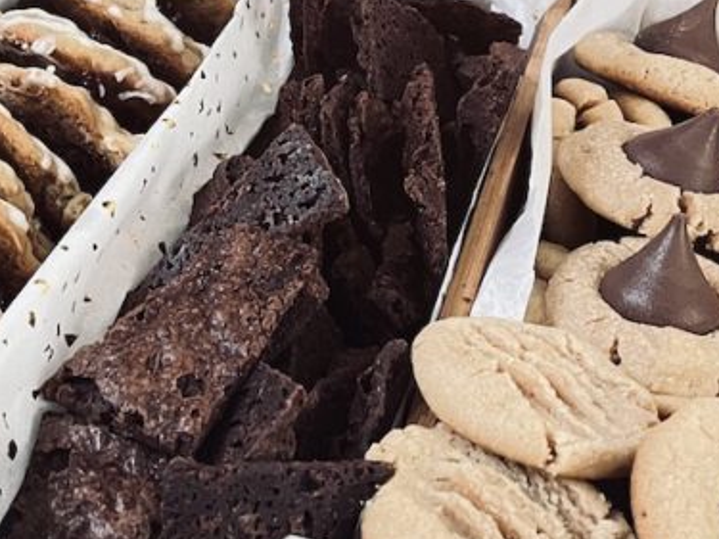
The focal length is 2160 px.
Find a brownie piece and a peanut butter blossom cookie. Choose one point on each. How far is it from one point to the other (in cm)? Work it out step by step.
Brownie piece: at (190, 344), depth ≈ 52.0 cm
Peanut butter blossom cookie: at (666, 317), depth ≈ 54.9 cm
Offset across the image ≈ 12.2 cm
Depth offset = 54.9 - 52.0 = 2.9 cm
Straight-line distance = sqrt(offset across the image^2 + depth offset^2) = sqrt(12.2^2 + 2.9^2) = 12.5 cm
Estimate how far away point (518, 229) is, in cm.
58.7
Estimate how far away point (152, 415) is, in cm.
50.6
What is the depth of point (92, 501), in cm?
49.7
